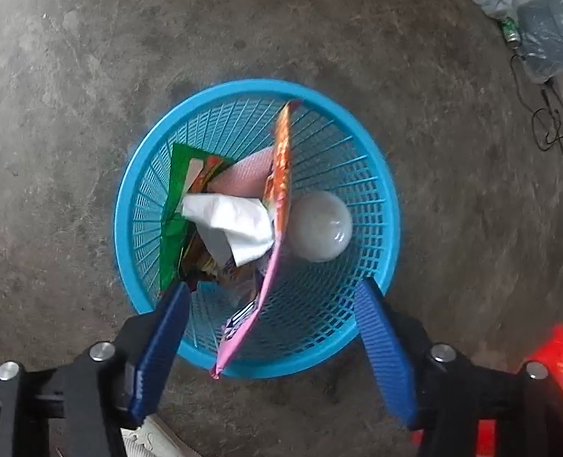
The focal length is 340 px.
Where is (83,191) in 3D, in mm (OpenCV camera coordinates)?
(-268, -47, 403)

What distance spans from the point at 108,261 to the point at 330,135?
33.0 centimetres

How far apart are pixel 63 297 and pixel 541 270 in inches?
46.87

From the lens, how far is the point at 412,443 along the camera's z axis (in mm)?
645

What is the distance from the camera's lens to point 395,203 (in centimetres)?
31.1

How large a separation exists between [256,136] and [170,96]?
184mm

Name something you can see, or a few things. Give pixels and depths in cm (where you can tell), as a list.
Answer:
- blue basket [136, 186]: 23.8 cm
- white tissue [232, 222]

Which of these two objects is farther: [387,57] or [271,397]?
[387,57]

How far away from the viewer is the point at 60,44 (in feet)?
1.219

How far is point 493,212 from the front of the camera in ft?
2.305

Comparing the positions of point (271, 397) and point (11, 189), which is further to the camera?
point (271, 397)

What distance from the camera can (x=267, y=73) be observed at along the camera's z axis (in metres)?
0.492

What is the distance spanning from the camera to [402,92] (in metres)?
0.590

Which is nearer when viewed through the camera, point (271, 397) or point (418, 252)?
point (271, 397)

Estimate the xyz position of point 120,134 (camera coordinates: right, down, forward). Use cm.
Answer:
(-22.2, -12.7, 41.8)

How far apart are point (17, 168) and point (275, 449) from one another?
2.026 feet

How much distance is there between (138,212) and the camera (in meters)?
0.263

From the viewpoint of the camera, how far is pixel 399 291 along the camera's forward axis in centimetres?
59.5
